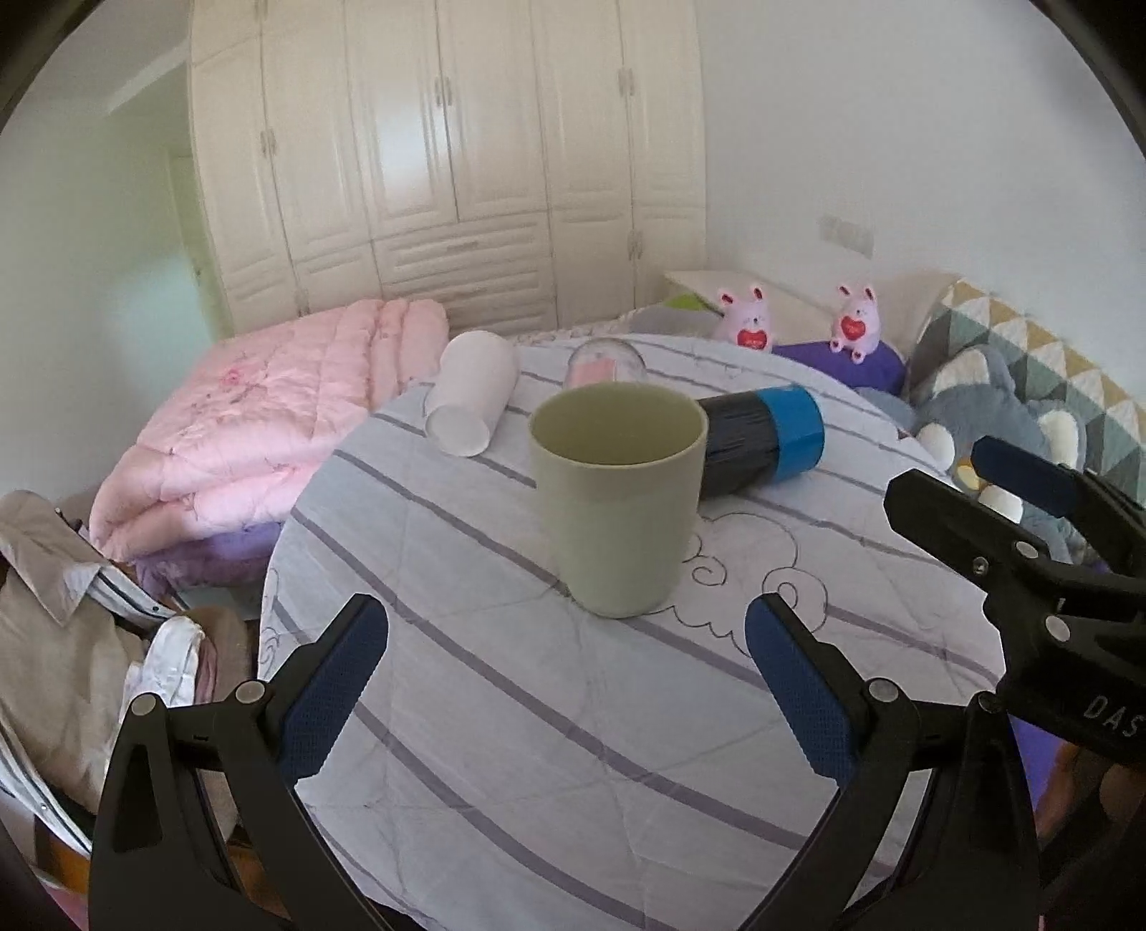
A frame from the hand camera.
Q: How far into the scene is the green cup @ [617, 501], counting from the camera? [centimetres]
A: ~16.9 cm
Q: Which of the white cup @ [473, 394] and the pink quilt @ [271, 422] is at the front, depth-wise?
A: The white cup
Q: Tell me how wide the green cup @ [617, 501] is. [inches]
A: ~2.8 in
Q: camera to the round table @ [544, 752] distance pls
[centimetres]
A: ~16.6 cm
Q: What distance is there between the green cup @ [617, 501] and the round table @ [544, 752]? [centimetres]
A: ~11.6 cm
